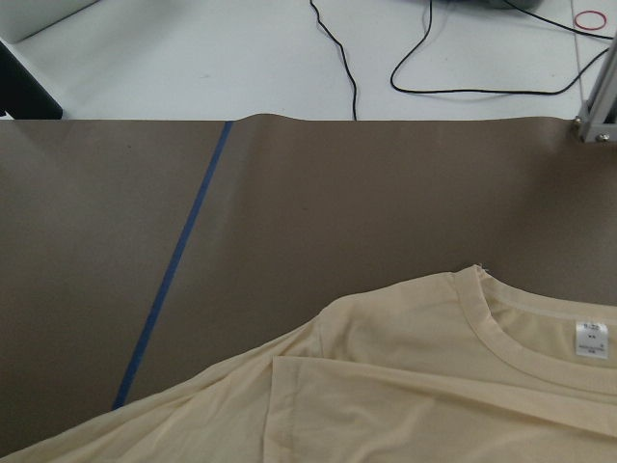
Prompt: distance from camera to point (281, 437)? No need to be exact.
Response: approx. 33 cm

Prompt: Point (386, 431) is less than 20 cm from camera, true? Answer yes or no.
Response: no

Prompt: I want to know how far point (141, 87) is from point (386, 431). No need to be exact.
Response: approx. 69 cm

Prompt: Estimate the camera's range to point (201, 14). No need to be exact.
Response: approx. 85 cm

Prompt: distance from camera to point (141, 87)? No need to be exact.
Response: approx. 77 cm

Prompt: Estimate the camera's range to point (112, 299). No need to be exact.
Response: approx. 43 cm

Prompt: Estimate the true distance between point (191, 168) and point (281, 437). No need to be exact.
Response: approx. 30 cm

